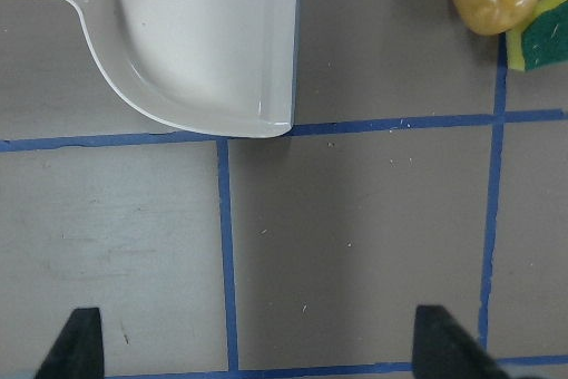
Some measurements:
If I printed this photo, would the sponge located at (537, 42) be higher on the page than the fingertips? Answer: Yep.
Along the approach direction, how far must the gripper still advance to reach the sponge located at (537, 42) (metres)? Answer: Roughly 0.278 m.
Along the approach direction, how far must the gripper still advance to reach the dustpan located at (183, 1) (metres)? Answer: Roughly 0.302 m.
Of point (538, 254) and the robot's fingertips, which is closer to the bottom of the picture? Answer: The robot's fingertips.
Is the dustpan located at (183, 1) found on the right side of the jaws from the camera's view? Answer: Nope.
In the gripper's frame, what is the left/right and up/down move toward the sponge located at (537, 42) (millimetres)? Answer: Right by 230 mm, then up by 95 mm.
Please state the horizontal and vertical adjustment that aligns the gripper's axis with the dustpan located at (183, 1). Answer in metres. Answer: Left by 0.049 m, then up by 0.129 m.
